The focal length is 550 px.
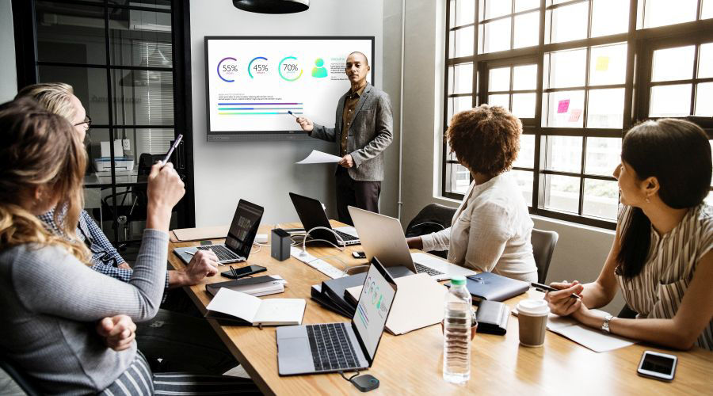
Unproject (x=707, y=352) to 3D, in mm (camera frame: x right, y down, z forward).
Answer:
(941, 414, 1475)

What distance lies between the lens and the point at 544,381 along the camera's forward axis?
130 centimetres

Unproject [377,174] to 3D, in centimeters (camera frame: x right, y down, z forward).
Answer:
(18, -20, 470)

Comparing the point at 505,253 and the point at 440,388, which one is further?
the point at 505,253

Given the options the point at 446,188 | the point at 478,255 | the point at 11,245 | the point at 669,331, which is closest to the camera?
the point at 11,245

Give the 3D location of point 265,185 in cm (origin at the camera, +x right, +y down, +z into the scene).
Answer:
(-85, -11, 512)

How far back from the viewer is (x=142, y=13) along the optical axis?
4543 mm

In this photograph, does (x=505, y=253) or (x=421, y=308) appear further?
(x=505, y=253)

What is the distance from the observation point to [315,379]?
1.31 meters

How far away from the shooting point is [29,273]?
1.12 meters

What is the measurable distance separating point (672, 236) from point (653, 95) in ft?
6.32

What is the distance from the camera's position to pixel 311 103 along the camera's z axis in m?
4.93

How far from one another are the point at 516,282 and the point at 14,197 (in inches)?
61.1

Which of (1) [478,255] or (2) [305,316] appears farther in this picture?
(1) [478,255]

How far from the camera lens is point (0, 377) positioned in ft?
3.61

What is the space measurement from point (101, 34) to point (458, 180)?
3.17m

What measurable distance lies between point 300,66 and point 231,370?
2.87 meters

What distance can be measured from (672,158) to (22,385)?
1736 millimetres

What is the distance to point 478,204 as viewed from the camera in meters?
2.23

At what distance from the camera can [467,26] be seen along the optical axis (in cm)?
454

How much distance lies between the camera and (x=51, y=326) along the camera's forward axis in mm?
1184

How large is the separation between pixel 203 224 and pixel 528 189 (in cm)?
282

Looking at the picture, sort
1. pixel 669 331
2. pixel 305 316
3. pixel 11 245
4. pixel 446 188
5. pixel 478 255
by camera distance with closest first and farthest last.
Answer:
1. pixel 11 245
2. pixel 669 331
3. pixel 305 316
4. pixel 478 255
5. pixel 446 188
